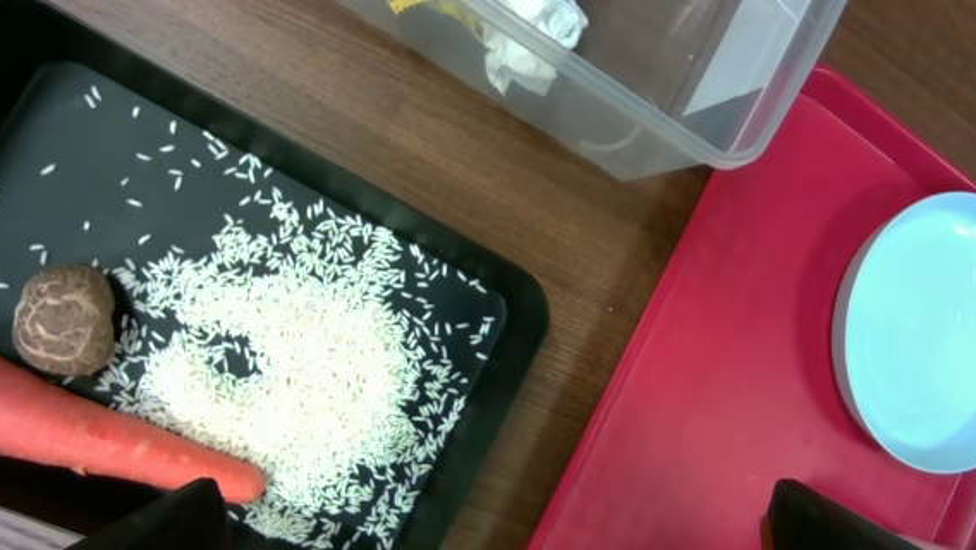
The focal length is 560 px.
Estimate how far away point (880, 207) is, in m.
0.370
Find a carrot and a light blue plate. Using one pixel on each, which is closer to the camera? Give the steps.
Carrot: pixel (21, 420), depth ≈ 22.5 cm
Light blue plate: pixel (940, 325), depth ≈ 38.2 cm
Depths: 22.5 < 38.2
Closer: carrot
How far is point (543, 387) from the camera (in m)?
0.318
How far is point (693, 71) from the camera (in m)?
0.327
